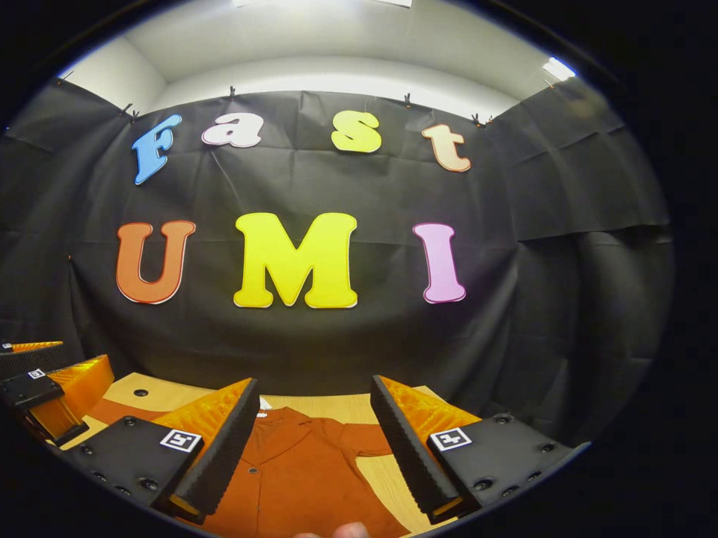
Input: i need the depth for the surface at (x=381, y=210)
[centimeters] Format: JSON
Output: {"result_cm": 59.6}
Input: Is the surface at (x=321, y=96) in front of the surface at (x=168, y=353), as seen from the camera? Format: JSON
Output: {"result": false}
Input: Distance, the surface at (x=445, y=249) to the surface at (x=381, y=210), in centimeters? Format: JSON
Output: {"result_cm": 21.4}
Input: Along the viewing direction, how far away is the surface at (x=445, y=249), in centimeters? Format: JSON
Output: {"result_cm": 63.5}
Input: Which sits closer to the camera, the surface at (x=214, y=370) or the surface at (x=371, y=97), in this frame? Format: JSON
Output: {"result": "surface at (x=214, y=370)"}
